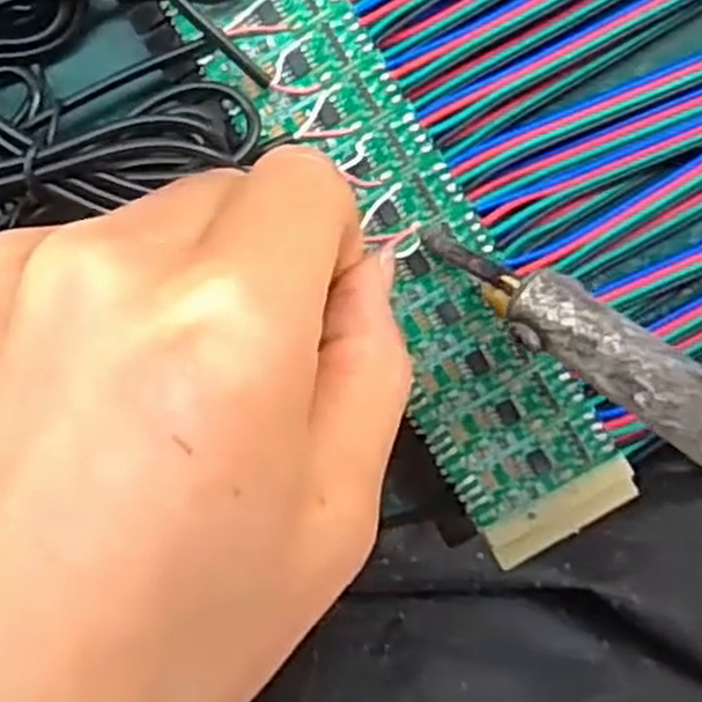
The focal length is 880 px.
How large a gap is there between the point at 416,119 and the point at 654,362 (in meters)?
0.064

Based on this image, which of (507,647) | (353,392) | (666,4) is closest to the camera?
(353,392)

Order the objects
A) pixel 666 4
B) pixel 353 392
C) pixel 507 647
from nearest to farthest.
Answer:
pixel 353 392 < pixel 666 4 < pixel 507 647

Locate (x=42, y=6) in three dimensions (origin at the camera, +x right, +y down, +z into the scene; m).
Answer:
(-0.064, -0.071, 0.166)

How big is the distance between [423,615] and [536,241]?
0.185 m

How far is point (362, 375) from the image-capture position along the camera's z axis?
15.4 cm

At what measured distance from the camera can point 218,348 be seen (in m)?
0.108

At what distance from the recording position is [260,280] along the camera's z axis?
0.370ft

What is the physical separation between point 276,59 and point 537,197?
6.1 cm

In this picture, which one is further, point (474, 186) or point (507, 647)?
point (507, 647)

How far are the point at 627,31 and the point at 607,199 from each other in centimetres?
3.5

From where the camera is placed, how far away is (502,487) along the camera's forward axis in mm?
202

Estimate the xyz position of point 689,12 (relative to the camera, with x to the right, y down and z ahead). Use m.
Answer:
(0.068, -0.069, 0.182)

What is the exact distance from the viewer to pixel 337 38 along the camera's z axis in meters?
0.175

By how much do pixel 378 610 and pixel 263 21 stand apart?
229 millimetres

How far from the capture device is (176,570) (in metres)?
0.115

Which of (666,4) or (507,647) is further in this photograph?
(507,647)

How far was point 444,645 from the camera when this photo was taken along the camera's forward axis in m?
0.335

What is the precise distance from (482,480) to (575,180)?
6.6 cm

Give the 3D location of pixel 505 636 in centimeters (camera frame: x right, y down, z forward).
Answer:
(4.9, 9.2, 33.8)

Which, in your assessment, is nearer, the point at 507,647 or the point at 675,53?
the point at 675,53

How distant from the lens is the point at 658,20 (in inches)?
7.14

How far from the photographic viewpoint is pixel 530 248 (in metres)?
0.190
